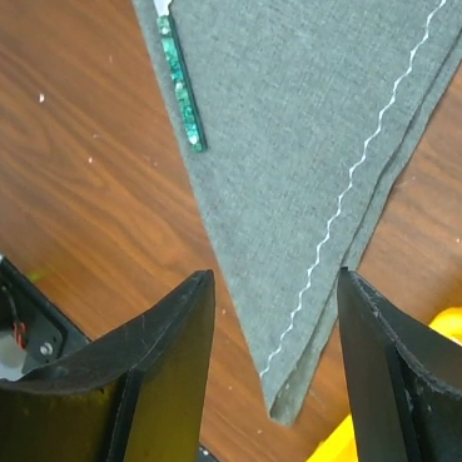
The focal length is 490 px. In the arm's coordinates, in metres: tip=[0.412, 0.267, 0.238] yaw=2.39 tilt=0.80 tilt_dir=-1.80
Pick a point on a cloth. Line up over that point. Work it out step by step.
Cloth: at (328, 21)
Spot straight below the gripper: (424, 184)
Error right in the image ≈ -0.072 m
Error up in the image ≈ 0.112 m
Image right, in the arm's axes = (cos(yaw), sin(yaw)) = (cos(2.39), sin(2.39)) = (-0.731, 0.683)
Image up, in the arm's axes = (-sin(yaw), cos(yaw)) = (-0.683, -0.731)
Move = error right × image right + error up × image up = -0.072 × (-0.731, 0.683) + 0.112 × (-0.683, -0.731) = (-0.024, -0.131) m
Goal = tip + move = (0.412, 0.267) + (-0.024, -0.131) = (0.388, 0.136) m
Distance to move = √((-0.024)² + (-0.131)²) = 0.133 m
Lined up before the move (within 0.02 m)? 0.133 ≥ 0.02, so no
